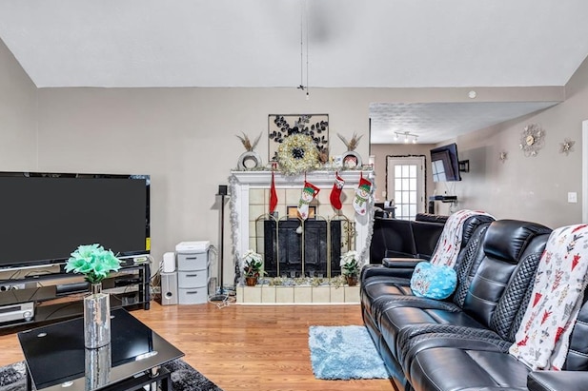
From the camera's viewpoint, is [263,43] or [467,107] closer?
[263,43]

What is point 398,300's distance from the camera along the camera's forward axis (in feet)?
7.43

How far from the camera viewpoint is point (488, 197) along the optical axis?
6189 mm

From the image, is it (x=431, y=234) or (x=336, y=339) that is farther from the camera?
(x=431, y=234)

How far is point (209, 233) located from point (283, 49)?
7.86 ft

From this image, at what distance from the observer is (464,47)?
3613mm

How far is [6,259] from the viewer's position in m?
3.02

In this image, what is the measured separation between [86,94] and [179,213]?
188cm

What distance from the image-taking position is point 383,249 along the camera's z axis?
4532 millimetres

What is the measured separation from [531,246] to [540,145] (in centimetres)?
363

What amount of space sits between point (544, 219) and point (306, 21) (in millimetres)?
4154

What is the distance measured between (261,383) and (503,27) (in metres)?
4.05

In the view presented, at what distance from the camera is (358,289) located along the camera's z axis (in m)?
3.75

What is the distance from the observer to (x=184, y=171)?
419 cm

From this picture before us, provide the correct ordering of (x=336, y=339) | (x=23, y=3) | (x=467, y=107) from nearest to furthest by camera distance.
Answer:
(x=336, y=339) < (x=23, y=3) < (x=467, y=107)

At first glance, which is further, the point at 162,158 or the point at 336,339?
the point at 162,158

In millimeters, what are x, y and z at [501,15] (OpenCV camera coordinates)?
(2110, -1830, 3304)

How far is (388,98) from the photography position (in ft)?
13.6

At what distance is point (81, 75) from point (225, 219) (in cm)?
244

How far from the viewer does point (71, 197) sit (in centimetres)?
332

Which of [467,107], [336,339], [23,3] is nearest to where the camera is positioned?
[336,339]

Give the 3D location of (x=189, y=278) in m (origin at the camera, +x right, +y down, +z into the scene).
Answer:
(-1.19, 0.94, 3.73)

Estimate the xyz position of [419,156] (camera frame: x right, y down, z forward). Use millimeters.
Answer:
(3381, -1050, 8769)
